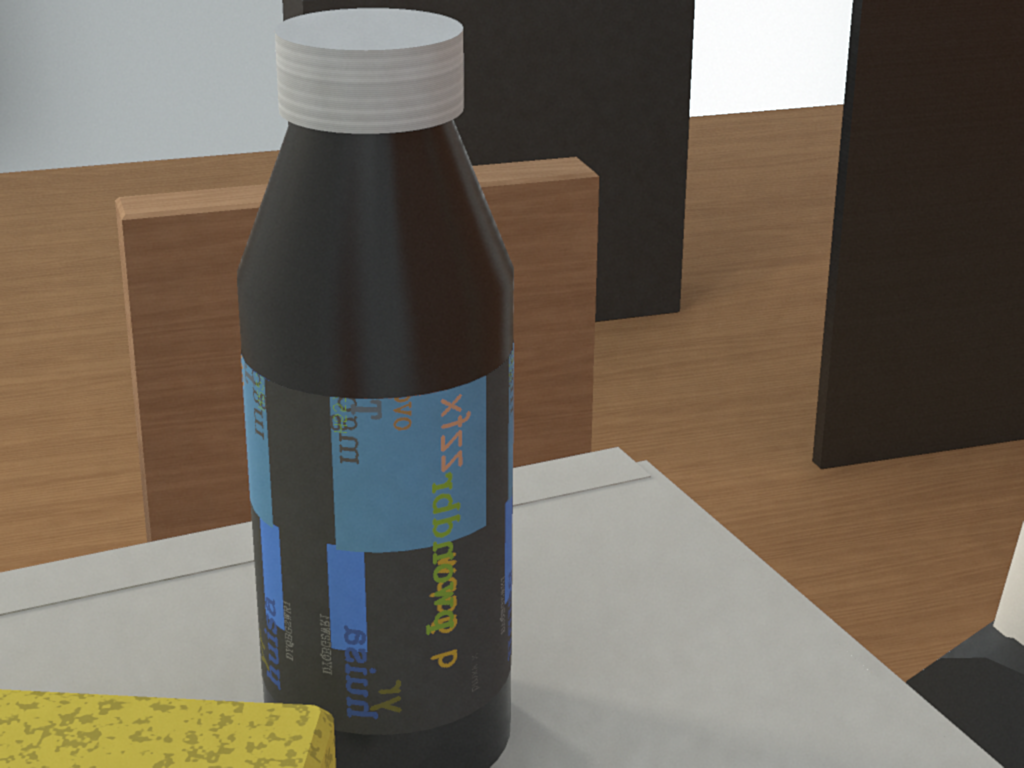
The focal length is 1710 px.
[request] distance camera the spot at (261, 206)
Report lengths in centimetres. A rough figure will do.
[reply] 28 centimetres.
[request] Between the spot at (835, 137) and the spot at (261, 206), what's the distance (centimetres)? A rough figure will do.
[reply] 491 centimetres.
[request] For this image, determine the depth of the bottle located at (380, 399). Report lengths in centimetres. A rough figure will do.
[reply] 27 centimetres.
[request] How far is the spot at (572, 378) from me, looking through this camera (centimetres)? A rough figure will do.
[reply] 181 centimetres.
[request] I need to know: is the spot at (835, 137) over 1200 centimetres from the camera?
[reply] No.
